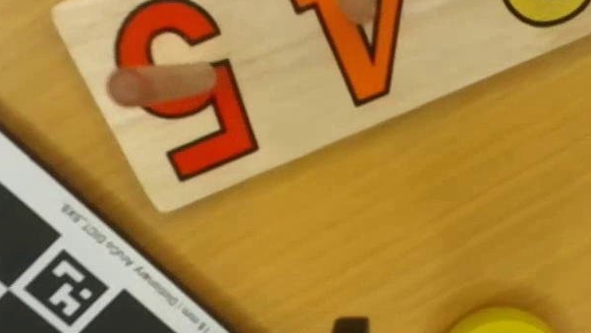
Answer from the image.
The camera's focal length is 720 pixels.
Input: Work out how far the spot at (170, 4) is from the spot at (168, 306). [centimeters] Tell me briefly.
Output: Just about 7.7 centimeters.
Input: In this picture, how far from the camera is the spot at (507, 289) (centimeters)? Tell me briefly.
Output: That's 19.4 centimeters.
Input: Checking: how far is the spot at (255, 174) from my camera right now (centimeters)? Tell me briefly.
Output: Depth: 18.4 centimeters.
Input: Kindly provide the distance between the spot at (8, 198) and the spot at (507, 289). [centimeters] Tell me briefly.
Output: Roughly 13.2 centimeters.
Input: Camera distance of the spot at (398, 67) (centimeters)? Tell me briefly.
Output: It's 17.5 centimeters away.
